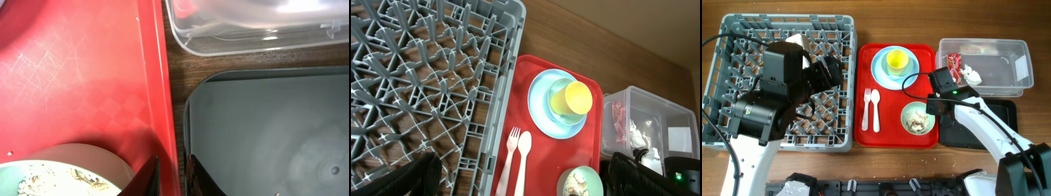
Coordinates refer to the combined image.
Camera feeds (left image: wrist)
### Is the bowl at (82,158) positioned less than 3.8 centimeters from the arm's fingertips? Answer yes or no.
No.

